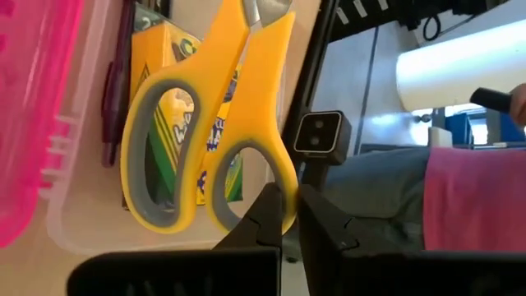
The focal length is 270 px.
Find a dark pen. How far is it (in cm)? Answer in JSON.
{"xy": [115, 90], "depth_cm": 14.5}
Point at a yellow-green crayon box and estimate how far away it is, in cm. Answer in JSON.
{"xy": [177, 107], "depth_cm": 14.0}
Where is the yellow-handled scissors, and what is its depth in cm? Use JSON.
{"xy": [205, 123], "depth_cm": 9.9}
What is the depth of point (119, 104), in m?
0.15
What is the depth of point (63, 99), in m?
0.14
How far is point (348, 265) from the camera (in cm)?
5.0
